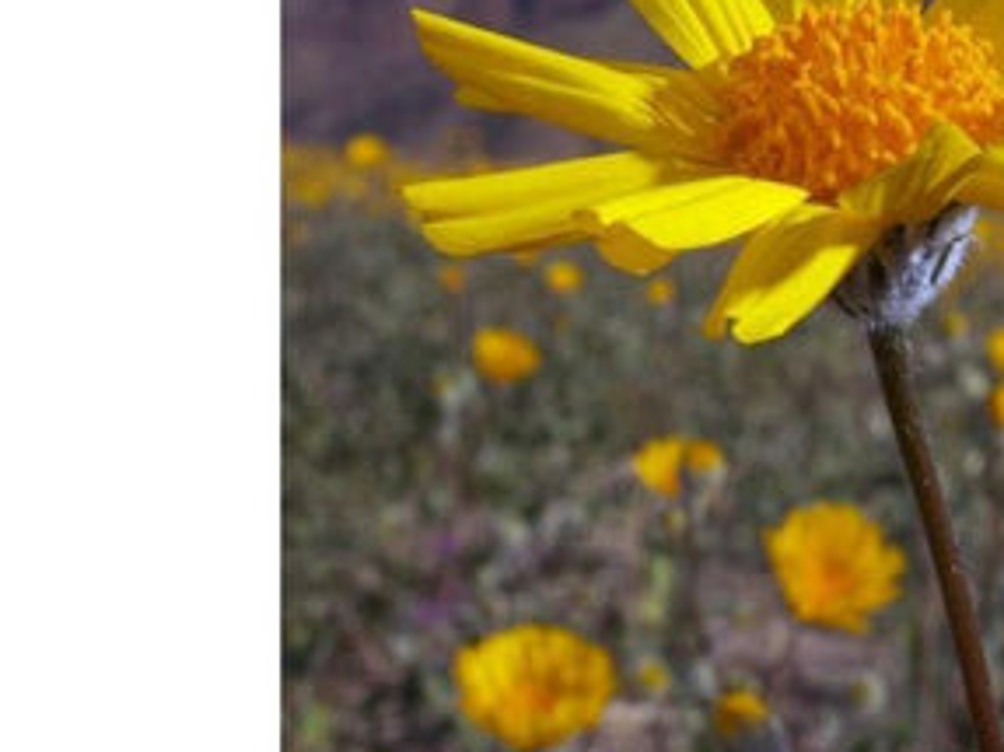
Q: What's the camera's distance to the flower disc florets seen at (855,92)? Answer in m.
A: About 0.169 metres.
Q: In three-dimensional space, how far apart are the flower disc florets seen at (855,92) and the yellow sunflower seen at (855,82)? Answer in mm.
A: Roughly 1 millimetre.
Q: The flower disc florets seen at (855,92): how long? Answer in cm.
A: It comes to about 1.7 centimetres.
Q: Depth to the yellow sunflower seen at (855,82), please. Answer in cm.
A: Close to 17.0 centimetres.
